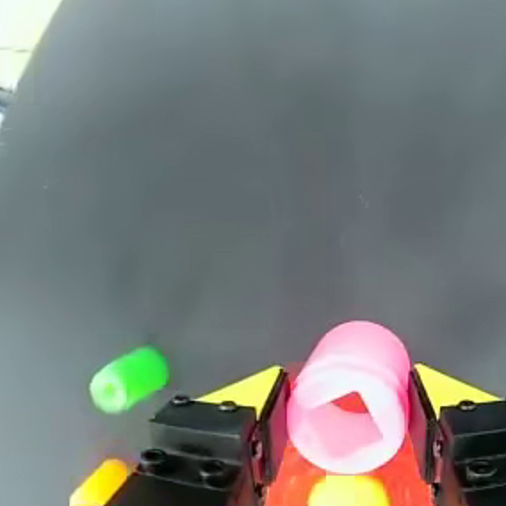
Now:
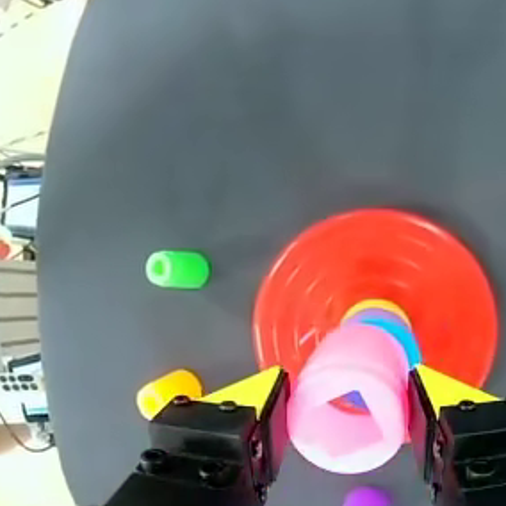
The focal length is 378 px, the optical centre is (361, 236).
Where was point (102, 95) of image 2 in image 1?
[81, 79]
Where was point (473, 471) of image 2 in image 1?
on the gripper
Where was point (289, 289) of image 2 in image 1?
hidden
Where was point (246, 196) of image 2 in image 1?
[230, 305]
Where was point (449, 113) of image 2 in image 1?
[501, 273]
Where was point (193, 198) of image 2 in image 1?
[161, 280]
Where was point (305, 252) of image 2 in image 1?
hidden
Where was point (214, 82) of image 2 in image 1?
[224, 125]
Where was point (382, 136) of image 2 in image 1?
[418, 282]
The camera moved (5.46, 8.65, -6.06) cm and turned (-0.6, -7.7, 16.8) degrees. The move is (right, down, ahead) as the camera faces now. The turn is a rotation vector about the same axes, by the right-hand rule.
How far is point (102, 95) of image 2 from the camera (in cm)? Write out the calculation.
In image 1: (81, 79)
Lens distortion: too large to triangulate
Depth ≈ 30.8 cm
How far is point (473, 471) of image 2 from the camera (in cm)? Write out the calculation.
In image 1: it moves with the camera, so can't triangulate
Depth ≈ 6.4 cm
